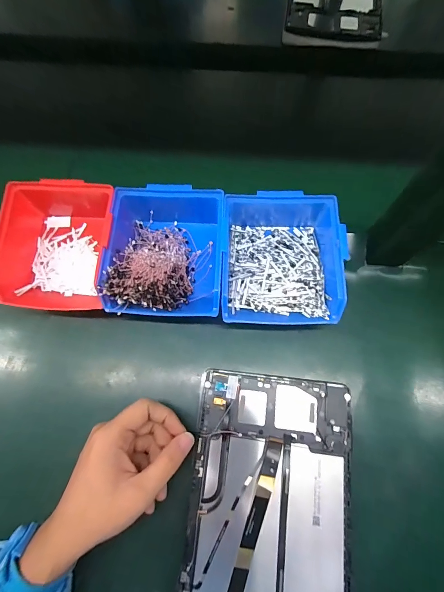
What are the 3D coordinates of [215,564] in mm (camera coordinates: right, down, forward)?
(-5, 242, 275)

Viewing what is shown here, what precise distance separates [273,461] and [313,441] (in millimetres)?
44

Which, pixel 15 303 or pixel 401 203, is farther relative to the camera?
pixel 15 303

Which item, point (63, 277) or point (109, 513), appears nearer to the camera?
point (109, 513)

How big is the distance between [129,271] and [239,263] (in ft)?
0.417

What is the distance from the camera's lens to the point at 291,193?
332 millimetres

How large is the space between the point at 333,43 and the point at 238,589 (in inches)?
29.38

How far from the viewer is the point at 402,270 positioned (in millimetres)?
370

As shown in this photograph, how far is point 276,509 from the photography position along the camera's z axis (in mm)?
289

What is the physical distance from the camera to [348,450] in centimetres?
30.0

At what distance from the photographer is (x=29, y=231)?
36.4 centimetres

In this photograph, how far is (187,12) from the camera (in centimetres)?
88.4

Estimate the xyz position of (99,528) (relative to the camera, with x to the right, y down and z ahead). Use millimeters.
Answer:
(-97, 184, 241)

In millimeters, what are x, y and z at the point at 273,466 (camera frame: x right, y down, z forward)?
(49, 164, 293)

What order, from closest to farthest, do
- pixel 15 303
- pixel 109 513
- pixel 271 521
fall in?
pixel 109 513, pixel 271 521, pixel 15 303

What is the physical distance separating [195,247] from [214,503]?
272 mm

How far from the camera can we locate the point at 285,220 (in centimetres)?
38.6

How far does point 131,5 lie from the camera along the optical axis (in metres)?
0.822

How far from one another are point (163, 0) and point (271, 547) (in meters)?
1.184

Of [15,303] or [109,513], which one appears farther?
[15,303]

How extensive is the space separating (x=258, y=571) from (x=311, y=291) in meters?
0.268

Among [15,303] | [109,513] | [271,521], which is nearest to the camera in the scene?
[109,513]

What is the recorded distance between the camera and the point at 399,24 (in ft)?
2.991
